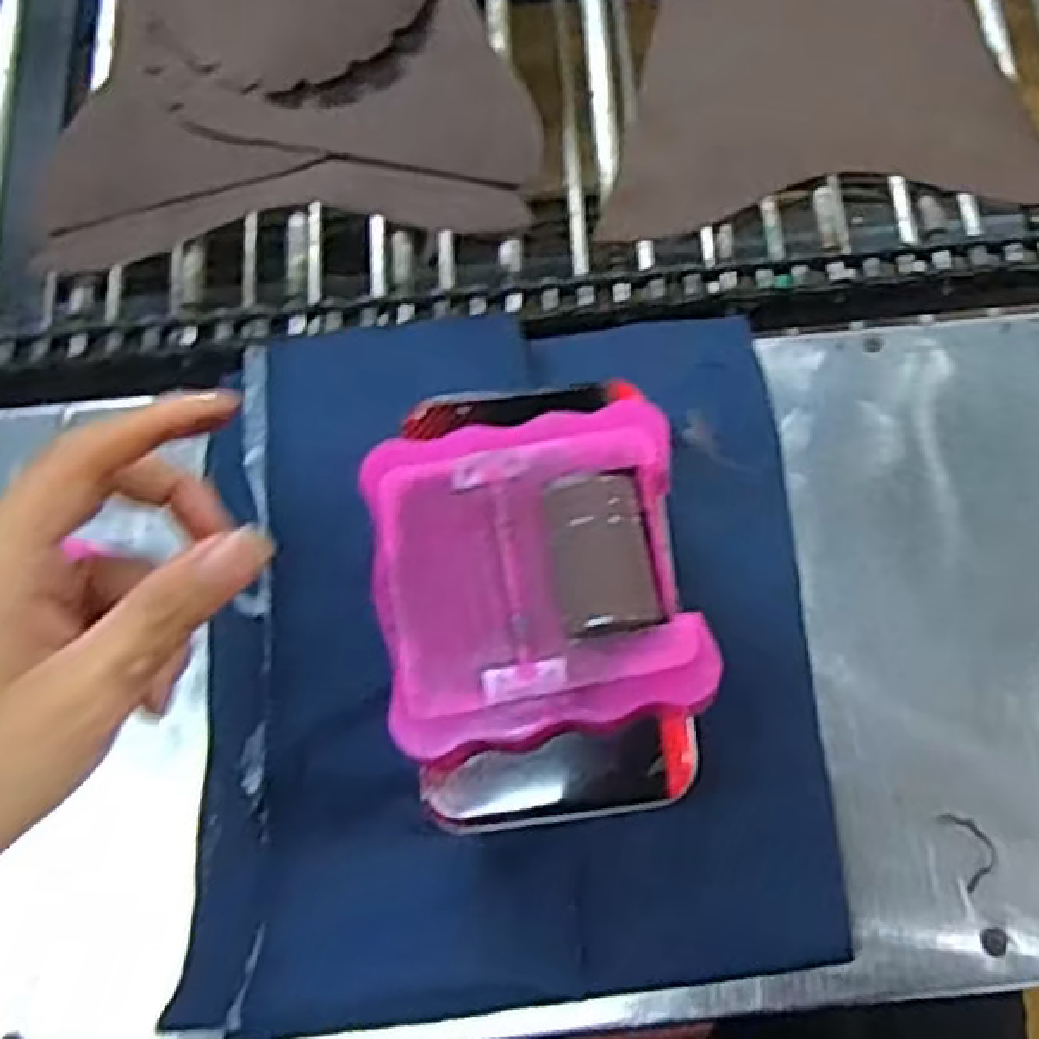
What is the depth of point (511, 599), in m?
0.344
